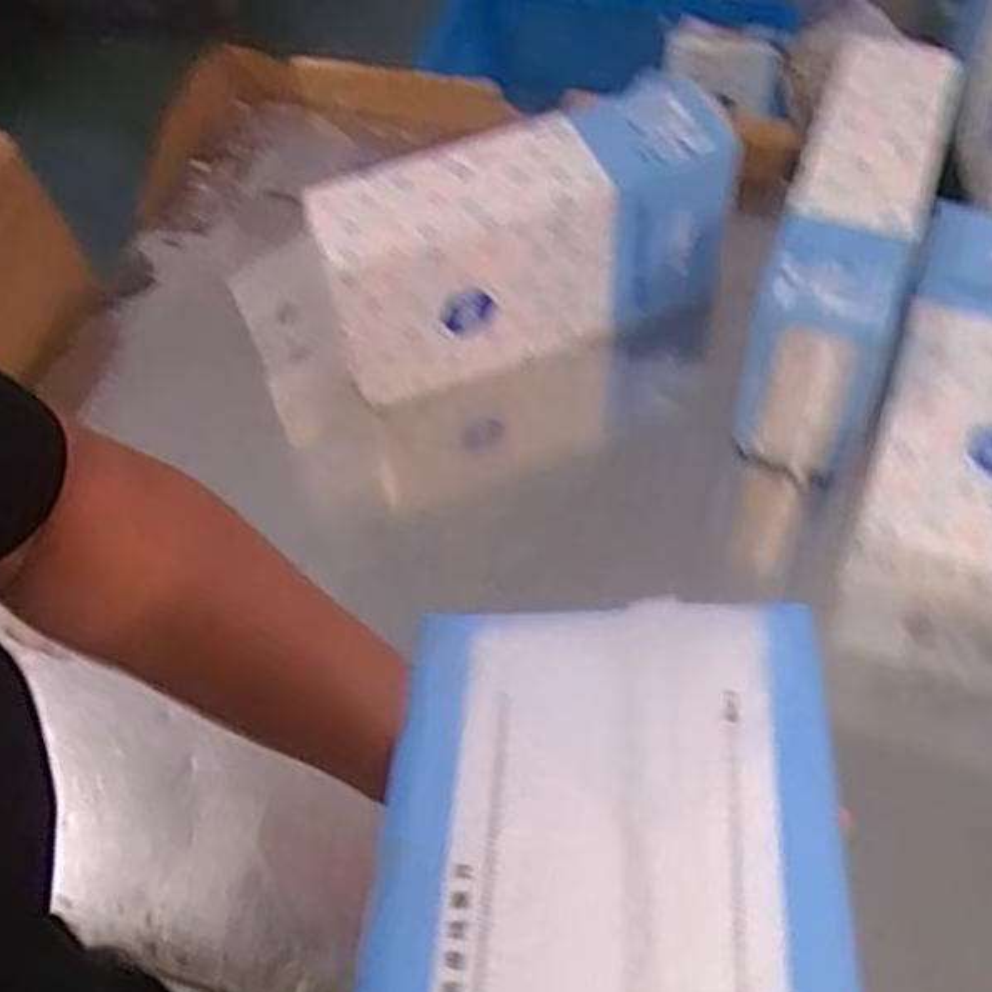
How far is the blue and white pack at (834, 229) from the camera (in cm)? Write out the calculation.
Endpoints: (907, 39), (788, 475)
Real span ≈ 35.5 cm
Apparent span = √((907 − 788)² + (475 − 39)²) = 452 px
Focal length ≈ 1050 px
Depth = focal length × real span / apparent span = 1050 × 35.5 / 452 = 82.5 cm
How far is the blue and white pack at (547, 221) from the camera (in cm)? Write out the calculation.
Endpoints: (328, 294), (739, 158)
Real span ≈ 34.4 cm
Apparent span = √((739 − 328)² + (294 − 158)²) = 433 px
Depth = focal length × real span / apparent span = 1050 × 34.4 / 433 = 83.4 cm
